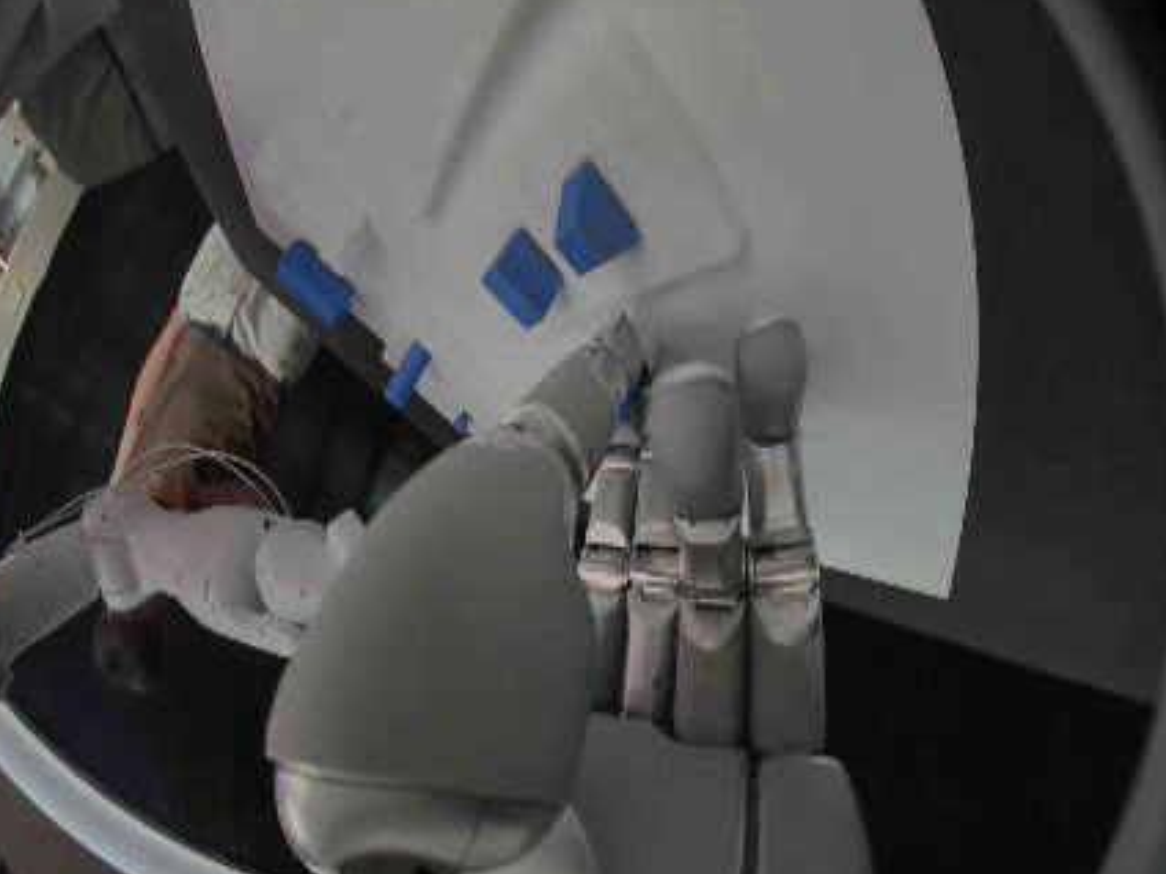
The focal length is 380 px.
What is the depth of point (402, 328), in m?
0.24
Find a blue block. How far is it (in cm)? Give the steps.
Pixel: (595, 229)
Edge pixels: (564, 188), (613, 258)
Span in the image = √((613 − 564)² + (258 − 188)²) = 85 px
Real span ≈ 1.8 cm
Distance = focal length × real span / span in the image = 380 × 1.8 / 85 = 8.0 cm
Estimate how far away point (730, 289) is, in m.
0.09
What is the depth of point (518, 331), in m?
0.16
